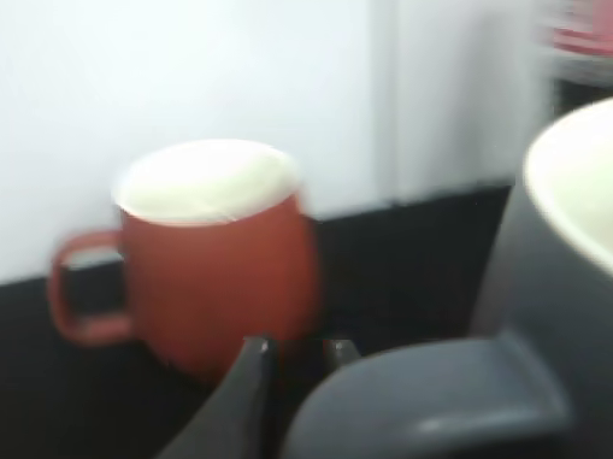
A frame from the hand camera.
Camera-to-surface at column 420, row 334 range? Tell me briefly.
That's 0.271 meters.

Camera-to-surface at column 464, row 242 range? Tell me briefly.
That's 0.332 meters.

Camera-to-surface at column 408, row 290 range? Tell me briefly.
That's 0.300 meters.

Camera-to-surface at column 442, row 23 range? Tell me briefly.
That's 0.333 meters.

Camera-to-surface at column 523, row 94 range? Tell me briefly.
That's 0.364 meters.

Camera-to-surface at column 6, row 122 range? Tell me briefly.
That's 0.308 meters.

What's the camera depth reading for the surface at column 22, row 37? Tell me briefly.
Looks like 0.290 meters.

